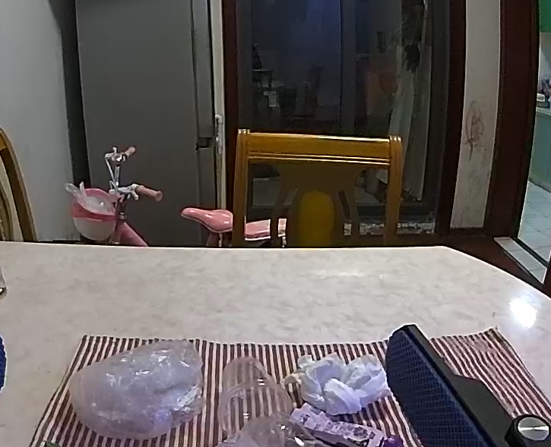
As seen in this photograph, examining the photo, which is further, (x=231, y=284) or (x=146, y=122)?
(x=146, y=122)

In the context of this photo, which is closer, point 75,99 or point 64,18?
point 64,18

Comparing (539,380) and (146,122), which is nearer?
(539,380)

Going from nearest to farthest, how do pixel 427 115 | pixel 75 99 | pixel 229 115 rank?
pixel 75 99 < pixel 229 115 < pixel 427 115

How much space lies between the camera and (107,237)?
167.3 cm

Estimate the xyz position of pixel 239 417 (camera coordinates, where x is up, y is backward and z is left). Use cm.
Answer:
(-21.9, -49.7, 3.5)

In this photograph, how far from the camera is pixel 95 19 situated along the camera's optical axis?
174.6 cm

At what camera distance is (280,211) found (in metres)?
1.147

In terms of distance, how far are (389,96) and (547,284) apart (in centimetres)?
155.3

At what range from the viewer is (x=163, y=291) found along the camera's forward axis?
0.753 meters

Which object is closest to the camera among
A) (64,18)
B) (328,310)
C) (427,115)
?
(328,310)

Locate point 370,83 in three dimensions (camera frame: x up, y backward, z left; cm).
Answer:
(89.1, -290.0, -63.5)

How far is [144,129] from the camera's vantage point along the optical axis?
193.8 centimetres

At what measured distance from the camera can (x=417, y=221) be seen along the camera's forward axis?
3.175 meters

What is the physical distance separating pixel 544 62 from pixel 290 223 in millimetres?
2685

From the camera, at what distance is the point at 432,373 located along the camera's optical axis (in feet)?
0.335

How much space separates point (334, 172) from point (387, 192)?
0.138 m

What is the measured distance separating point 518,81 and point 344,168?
7.607 feet

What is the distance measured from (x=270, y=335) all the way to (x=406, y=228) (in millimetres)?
2657

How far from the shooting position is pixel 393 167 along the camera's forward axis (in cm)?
109.9

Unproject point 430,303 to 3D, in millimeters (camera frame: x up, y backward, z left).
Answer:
(-133, -746, -261)

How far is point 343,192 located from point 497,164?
2.264m

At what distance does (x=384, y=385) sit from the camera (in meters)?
0.513
